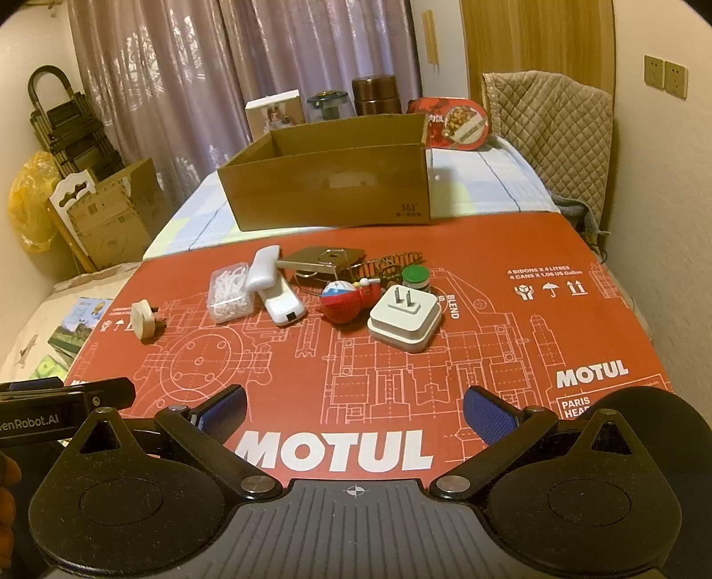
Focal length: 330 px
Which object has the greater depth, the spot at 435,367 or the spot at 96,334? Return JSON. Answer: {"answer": "spot at 96,334"}
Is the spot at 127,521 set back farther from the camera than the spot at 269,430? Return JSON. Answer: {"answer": false}
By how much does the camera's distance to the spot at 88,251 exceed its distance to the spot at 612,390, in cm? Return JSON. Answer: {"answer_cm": 92}
